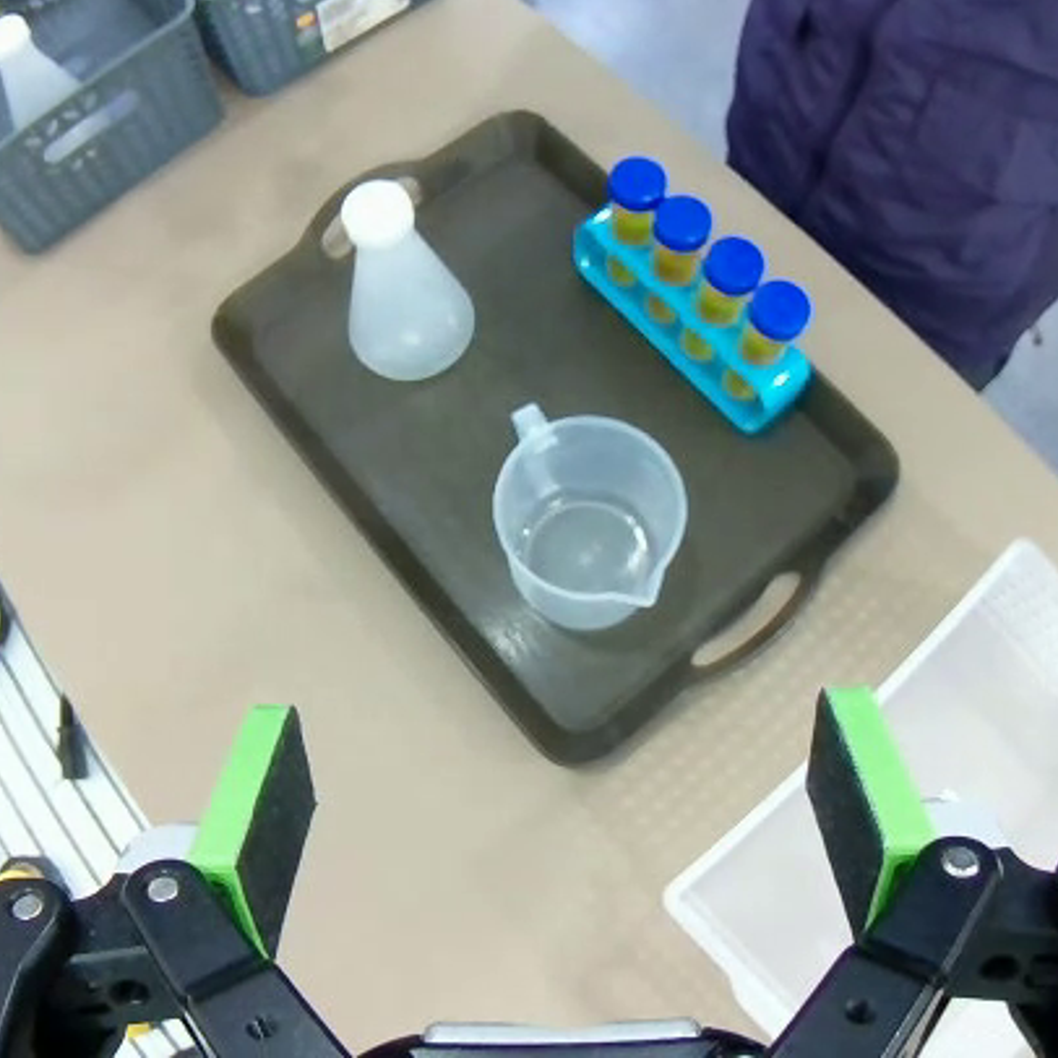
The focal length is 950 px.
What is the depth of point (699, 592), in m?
0.56
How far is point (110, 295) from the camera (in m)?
0.66
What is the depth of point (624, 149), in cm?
68.9
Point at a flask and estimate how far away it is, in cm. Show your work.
Pixel: (402, 282)
Edge pixels: (353, 283), (454, 274)
Span in pixels = sqrt((454 - 353)^2 + (283 - 274)^2) = 101 px
Real span ≈ 6.2 cm
Depth = focal length * real span / span in pixels = 950 * 6.2 / 101 = 58.3 cm
